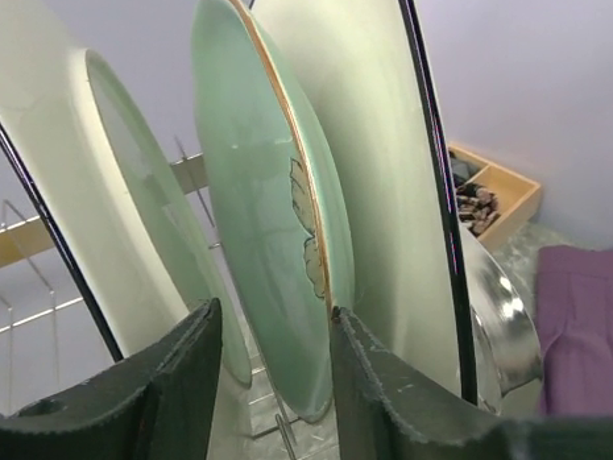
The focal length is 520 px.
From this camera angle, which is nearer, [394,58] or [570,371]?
[394,58]

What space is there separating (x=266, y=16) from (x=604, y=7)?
446mm

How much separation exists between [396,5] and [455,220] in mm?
64

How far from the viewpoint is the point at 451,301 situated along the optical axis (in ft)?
0.466

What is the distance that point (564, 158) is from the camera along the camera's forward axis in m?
0.680

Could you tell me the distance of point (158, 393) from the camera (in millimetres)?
83

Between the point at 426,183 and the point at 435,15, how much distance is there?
2.020 ft

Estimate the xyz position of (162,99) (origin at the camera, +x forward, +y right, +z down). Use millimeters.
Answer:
(523, -145, -131)

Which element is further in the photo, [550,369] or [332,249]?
[550,369]

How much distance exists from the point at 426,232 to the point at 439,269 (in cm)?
1.2

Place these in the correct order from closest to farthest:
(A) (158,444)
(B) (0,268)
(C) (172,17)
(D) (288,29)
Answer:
(A) (158,444), (D) (288,29), (B) (0,268), (C) (172,17)

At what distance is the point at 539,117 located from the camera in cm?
66.9

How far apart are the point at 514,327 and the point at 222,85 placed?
0.170 m

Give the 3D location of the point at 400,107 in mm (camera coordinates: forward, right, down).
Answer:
(158, 28, -37)

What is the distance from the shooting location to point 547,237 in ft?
2.369

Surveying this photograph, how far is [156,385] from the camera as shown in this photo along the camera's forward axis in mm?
85

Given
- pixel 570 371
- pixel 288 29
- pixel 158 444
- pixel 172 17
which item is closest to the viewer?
pixel 158 444

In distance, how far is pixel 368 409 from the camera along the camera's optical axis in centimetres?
7.7

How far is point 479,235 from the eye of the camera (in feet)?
2.194

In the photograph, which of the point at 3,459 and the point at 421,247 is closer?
the point at 3,459

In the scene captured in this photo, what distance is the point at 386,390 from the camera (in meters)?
0.085

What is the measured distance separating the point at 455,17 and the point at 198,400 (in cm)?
67.0

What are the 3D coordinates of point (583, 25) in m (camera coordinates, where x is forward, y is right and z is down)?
(0.568, 0.298, -0.220)
